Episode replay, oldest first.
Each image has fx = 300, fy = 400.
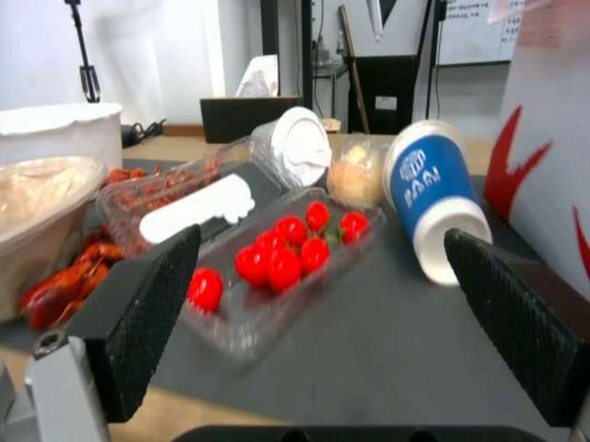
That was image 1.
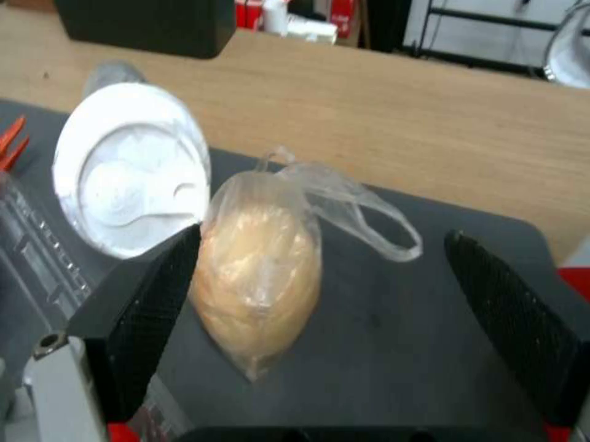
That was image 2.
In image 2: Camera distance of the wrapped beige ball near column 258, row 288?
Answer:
153 millimetres
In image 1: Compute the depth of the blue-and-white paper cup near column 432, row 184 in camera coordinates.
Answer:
260 millimetres
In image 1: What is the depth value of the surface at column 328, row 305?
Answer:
245 millimetres
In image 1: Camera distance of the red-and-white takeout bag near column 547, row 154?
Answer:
252 millimetres
